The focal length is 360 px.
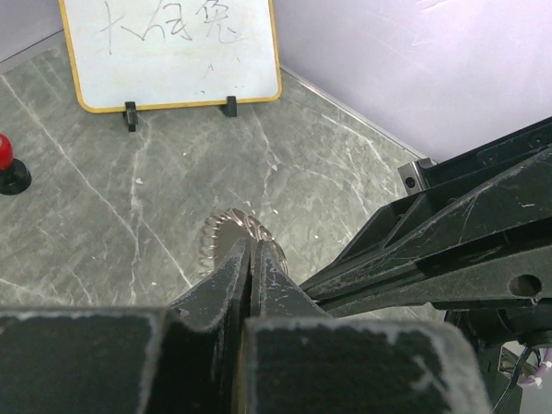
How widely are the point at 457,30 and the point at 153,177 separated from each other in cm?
48.9

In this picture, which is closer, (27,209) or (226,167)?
(27,209)

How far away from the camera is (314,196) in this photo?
541 mm

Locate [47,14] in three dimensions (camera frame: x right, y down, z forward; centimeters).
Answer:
(-34.9, -29.4, 53.9)

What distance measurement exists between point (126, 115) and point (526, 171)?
0.48 metres

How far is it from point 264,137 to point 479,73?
1.143 ft

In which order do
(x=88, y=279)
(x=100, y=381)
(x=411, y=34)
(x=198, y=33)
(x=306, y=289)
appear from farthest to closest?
(x=411, y=34), (x=198, y=33), (x=88, y=279), (x=306, y=289), (x=100, y=381)

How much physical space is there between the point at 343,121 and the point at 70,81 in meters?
0.44

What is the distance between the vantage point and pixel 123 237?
433 mm

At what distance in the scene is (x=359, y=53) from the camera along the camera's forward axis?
2.050 ft

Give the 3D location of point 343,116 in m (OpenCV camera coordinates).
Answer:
(0.120, -0.161, 0.645)

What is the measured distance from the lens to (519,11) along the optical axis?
0.48 meters

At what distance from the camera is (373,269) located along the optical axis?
0.14 meters

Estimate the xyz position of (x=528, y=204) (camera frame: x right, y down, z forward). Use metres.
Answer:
(0.084, -0.001, 0.121)

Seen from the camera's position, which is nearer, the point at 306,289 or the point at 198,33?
the point at 306,289

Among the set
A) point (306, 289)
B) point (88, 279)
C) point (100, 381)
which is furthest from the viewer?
point (88, 279)

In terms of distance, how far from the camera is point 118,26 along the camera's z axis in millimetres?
477

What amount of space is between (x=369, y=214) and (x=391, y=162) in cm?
12.4

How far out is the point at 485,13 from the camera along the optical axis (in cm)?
50.0

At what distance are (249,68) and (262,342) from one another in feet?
1.89

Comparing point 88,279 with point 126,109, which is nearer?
point 88,279

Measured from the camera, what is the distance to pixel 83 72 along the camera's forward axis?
0.47m

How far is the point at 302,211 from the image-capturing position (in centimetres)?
52.3
